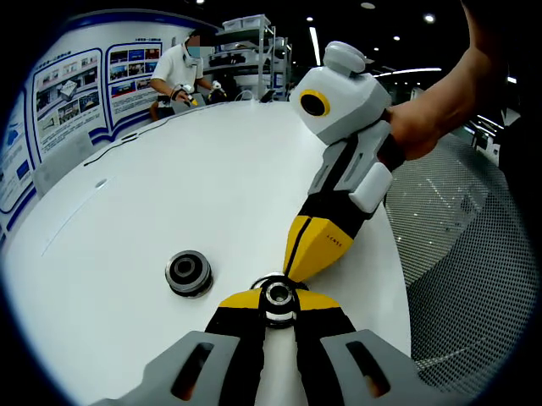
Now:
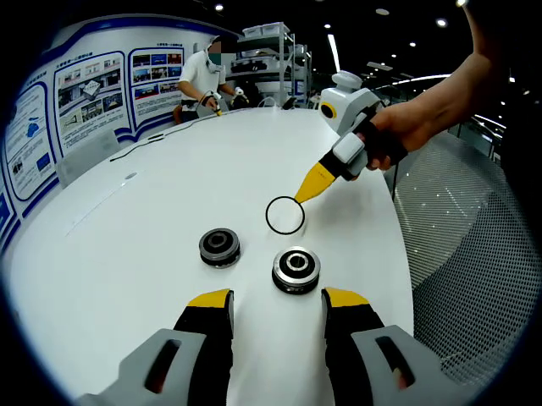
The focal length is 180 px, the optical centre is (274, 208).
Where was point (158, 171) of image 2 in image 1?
[128, 177]
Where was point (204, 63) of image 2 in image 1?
[181, 58]
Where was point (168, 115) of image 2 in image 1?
[144, 112]
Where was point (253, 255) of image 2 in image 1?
[228, 281]
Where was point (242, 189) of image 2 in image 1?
[214, 197]
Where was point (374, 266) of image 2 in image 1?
[366, 285]
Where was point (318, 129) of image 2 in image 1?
[297, 123]
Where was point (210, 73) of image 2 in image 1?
[187, 67]
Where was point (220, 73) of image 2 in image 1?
[197, 67]
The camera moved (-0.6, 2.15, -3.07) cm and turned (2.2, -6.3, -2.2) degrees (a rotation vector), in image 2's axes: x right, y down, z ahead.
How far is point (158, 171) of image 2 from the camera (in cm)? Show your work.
Same point in image 1: (128, 177)
Lens distortion: too large to triangulate
Depth by eye ≈ 37.3 cm
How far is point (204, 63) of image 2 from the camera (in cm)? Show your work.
Same point in image 1: (181, 58)
Lens distortion: too large to triangulate
Depth by eye ≈ 105.4 cm
